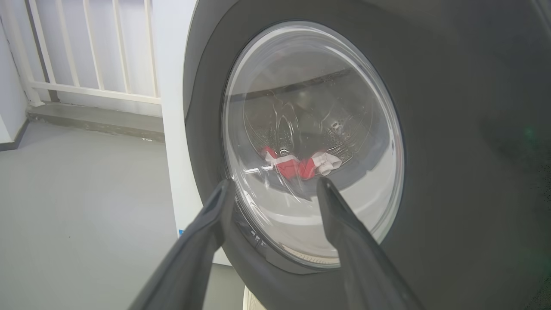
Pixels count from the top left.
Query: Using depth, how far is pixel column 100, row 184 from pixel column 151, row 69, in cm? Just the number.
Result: 70.1
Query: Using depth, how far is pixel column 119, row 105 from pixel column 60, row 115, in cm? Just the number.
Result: 34.1
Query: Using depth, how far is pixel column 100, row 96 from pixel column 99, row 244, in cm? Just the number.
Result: 114.9
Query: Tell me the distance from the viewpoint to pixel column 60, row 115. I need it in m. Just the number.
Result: 1.249
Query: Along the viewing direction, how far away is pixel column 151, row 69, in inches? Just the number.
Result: 47.1
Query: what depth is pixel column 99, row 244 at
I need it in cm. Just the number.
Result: 66.1
